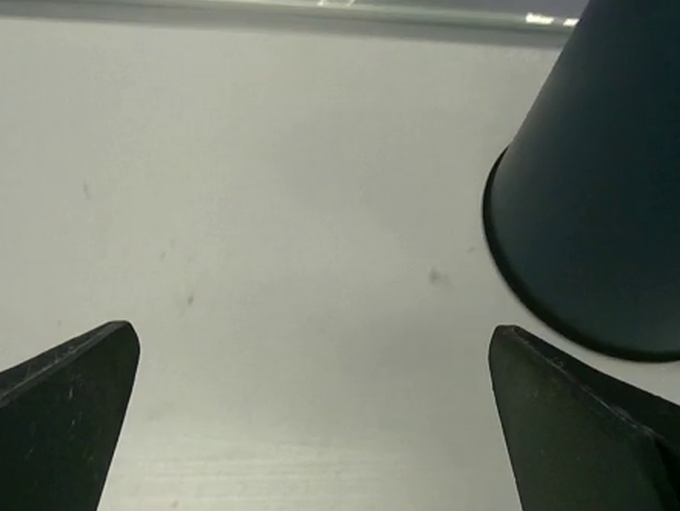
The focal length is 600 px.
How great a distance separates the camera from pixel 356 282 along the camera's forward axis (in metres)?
0.47

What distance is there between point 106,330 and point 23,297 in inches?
14.10

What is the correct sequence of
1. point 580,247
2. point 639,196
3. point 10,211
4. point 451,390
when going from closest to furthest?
point 639,196
point 580,247
point 451,390
point 10,211

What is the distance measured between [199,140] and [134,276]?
0.446 ft

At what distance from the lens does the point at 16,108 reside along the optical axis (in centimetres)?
52.6

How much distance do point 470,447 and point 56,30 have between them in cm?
52.6

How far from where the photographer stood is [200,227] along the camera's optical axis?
1.583ft

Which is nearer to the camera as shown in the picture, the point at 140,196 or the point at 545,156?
the point at 545,156

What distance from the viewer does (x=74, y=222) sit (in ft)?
1.56

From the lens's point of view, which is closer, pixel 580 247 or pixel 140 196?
pixel 580 247

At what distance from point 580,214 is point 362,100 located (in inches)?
9.78

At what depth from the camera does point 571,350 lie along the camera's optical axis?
17.81 inches

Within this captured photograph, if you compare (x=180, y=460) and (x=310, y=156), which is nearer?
(x=180, y=460)

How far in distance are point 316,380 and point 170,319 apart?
118mm

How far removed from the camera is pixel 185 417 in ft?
1.35

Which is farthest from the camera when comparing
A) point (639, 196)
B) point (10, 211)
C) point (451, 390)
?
point (10, 211)

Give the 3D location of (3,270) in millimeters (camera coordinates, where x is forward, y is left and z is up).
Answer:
(453, 257, -11)

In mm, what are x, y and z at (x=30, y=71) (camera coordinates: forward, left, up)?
(546, 283, 168)

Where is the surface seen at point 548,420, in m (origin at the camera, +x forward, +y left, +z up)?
(0.111, -0.039, -0.031)

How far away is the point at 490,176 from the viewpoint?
52.2cm

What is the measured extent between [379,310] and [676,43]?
10.33 inches

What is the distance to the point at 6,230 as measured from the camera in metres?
0.47

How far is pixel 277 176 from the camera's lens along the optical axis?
1.674 ft
